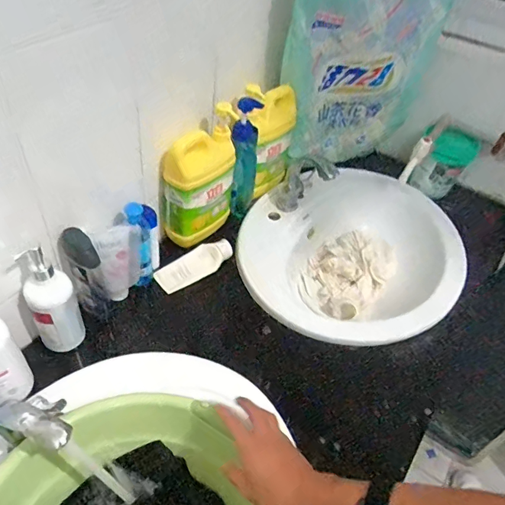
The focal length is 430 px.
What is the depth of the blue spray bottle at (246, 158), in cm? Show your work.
Edges: (249, 96), (236, 218)
Physical size ≈ 24.6 cm
Size in the image = √((249 - 236)² + (218 - 96)²) = 123 px
Depth = focal length × physical size / size in the image = 430 × 24.6 / 123 = 86.0 cm
